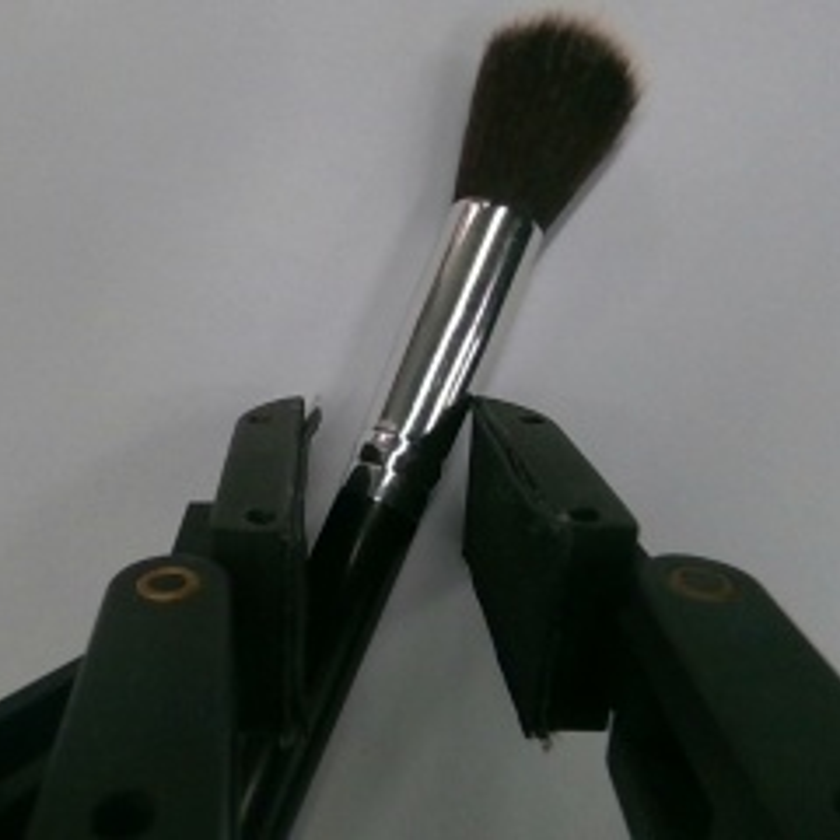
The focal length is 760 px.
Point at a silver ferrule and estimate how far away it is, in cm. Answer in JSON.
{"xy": [491, 236], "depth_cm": 9.6}
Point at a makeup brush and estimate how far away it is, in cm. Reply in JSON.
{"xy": [551, 96], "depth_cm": 9.7}
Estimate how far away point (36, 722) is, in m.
0.06
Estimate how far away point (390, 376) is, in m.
0.10
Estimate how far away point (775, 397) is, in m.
0.11
